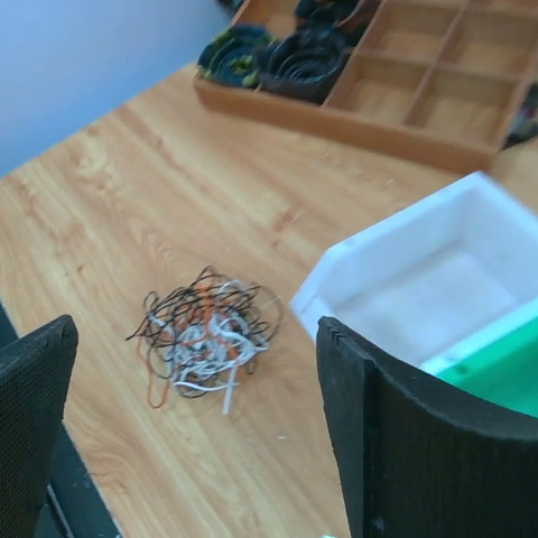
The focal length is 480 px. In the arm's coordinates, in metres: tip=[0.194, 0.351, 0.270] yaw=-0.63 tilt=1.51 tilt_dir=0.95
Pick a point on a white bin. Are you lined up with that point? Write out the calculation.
White bin: at (453, 271)
Spot straight below the gripper: (272, 501)
Error right in the picture ~ 0.173 m
Error up in the picture ~ 0.179 m
Picture right, in the arm's axes = (cos(yaw), sin(yaw)) = (cos(-0.63), sin(-0.63)) = (0.808, -0.589)
Picture up, in the arm's axes = (-sin(yaw), cos(yaw)) = (0.589, 0.808)
Move = error right * picture right + error up * picture up = 0.173 * (0.808, -0.589) + 0.179 * (0.589, 0.808) = (0.245, 0.043) m
New position = tip + move = (0.194, 0.351) + (0.245, 0.043) = (0.439, 0.394) m
Length of the move = sqrt(0.245**2 + 0.043**2) = 0.249 m
Lined up (within 0.02 m)? 0.249 >= 0.02, so no
